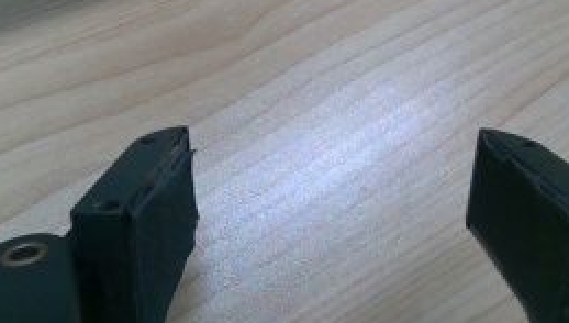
- farther one between the spot at pixel (x=337, y=284) and the spot at pixel (x=179, y=67): The spot at pixel (x=179, y=67)
- lens-to-spot at pixel (x=190, y=196) distance: 10.2 centimeters
- the spot at pixel (x=563, y=273) depth from viewpoint: 7.3 centimeters
- the spot at pixel (x=95, y=102) depth (from camera): 13.8 centimeters
